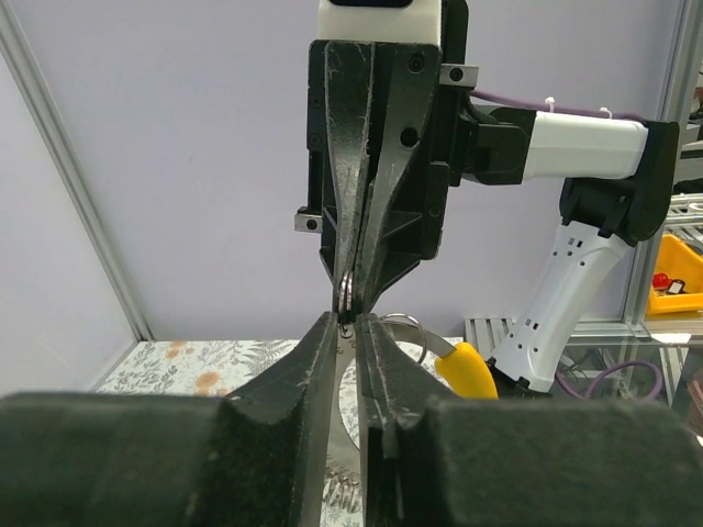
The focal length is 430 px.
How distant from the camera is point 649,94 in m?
0.63

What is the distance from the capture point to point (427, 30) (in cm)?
18.8

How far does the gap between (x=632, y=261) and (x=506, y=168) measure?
566 millimetres

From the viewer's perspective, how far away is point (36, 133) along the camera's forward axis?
2.499 feet

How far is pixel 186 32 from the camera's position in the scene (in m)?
0.68

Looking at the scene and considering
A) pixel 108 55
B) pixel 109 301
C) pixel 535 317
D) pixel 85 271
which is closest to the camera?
pixel 535 317

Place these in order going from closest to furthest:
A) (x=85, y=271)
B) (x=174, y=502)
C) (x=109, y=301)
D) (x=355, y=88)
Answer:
(x=174, y=502)
(x=355, y=88)
(x=85, y=271)
(x=109, y=301)

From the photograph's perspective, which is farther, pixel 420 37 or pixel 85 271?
pixel 85 271

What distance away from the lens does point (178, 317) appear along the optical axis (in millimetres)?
969

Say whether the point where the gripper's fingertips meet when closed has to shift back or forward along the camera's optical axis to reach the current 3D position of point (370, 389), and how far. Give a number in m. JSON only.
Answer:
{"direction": "back", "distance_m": 0.067}

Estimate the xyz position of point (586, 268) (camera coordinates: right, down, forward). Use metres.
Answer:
(0.254, -0.001, 0.465)

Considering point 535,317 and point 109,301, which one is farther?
point 109,301

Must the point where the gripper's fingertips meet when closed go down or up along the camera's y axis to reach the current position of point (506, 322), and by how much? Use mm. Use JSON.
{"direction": "down", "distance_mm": 84}

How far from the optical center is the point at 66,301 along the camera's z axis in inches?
31.78

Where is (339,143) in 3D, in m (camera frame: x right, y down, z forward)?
(-0.006, -0.053, 0.180)

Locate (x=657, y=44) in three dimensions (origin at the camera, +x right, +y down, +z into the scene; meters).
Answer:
(0.428, -0.318, 0.597)

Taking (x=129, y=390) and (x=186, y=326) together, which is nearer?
(x=129, y=390)

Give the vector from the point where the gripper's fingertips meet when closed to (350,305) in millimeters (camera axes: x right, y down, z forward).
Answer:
(3, -6, 2)

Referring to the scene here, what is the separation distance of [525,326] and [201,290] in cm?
67.9

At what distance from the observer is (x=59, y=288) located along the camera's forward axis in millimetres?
795

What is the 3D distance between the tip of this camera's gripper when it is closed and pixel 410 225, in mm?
71

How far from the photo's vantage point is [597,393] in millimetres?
670

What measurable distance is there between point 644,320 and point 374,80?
0.81 metres

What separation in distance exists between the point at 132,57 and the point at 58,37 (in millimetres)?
128

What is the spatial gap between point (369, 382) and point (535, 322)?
45.8 cm

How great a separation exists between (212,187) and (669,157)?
69.6 cm

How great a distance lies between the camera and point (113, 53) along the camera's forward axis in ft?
2.33
